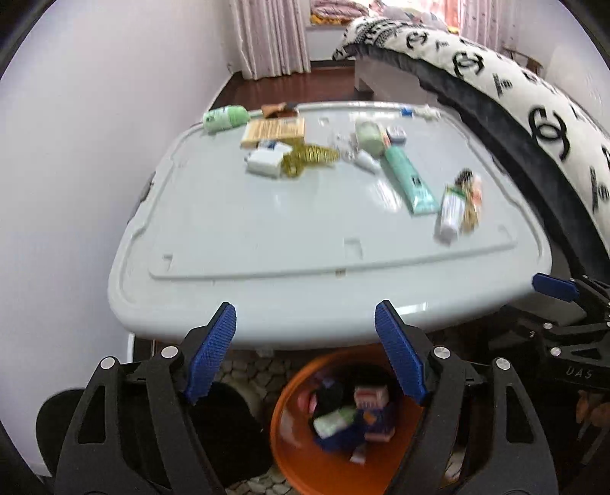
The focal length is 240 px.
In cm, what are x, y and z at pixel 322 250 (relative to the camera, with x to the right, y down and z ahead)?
(1.6, 0.3, 24.8)

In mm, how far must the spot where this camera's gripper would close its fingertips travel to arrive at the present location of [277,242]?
137

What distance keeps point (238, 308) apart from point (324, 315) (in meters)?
0.084

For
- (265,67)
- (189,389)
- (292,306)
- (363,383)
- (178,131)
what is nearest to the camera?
(189,389)

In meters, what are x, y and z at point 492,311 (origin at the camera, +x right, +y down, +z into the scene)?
(0.211, 0.072, 0.199)

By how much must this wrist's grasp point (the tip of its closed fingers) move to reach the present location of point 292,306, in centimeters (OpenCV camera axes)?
(-1.4, 2.1, 8.6)

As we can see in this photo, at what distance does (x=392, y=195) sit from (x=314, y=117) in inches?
9.64

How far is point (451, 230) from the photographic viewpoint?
8.96 inches

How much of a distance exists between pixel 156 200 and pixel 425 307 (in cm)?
39.8

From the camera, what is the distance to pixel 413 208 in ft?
0.862

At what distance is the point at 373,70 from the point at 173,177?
1.190 metres

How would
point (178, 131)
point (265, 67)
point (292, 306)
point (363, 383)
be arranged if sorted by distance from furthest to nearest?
point (265, 67)
point (178, 131)
point (363, 383)
point (292, 306)

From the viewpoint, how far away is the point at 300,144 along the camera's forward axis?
12.75 inches

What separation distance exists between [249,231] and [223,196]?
0.269 feet

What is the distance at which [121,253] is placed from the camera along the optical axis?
0.260 m

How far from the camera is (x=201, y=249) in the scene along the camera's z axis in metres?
0.259

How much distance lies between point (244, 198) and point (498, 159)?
0.493m

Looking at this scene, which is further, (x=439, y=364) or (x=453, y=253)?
(x=453, y=253)

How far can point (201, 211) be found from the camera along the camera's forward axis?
29.6 centimetres

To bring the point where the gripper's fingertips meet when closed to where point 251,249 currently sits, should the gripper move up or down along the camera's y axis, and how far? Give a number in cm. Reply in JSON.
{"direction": "up", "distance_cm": 3.2}

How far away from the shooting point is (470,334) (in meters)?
0.455

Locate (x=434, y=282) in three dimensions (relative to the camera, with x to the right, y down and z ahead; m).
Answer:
(0.132, 0.036, 0.216)

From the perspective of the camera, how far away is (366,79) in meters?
1.106

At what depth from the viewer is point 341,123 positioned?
0.389m

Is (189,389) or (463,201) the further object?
(463,201)

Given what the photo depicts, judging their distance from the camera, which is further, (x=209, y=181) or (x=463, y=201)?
(x=209, y=181)

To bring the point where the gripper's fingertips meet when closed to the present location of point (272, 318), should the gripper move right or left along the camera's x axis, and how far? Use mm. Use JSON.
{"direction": "left", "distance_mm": 32}
